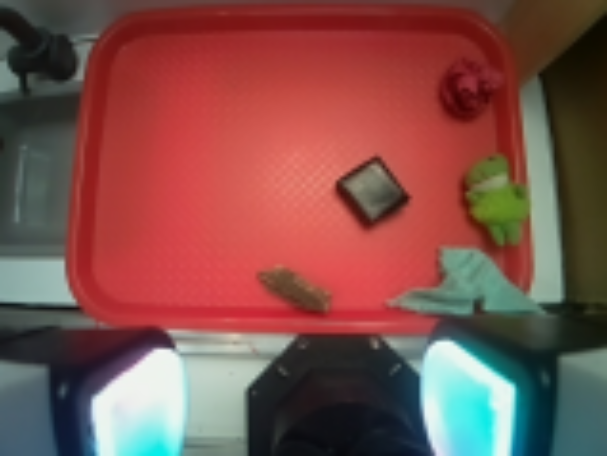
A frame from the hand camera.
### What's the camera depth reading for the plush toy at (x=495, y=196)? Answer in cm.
27.7 cm

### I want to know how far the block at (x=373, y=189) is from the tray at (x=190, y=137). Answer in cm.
18.1 cm

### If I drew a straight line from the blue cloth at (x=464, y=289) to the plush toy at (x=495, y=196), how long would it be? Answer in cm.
8.5 cm

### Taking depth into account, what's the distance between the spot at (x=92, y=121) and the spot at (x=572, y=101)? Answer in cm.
46.2 cm

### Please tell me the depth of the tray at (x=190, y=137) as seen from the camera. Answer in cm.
31.1 cm

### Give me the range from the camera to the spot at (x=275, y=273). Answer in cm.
29.1 cm

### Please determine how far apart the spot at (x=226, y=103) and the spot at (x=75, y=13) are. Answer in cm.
19.7 cm

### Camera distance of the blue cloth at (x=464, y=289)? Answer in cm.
28.1 cm

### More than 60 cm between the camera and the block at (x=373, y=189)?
No

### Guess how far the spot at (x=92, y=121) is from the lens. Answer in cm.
30.4 cm

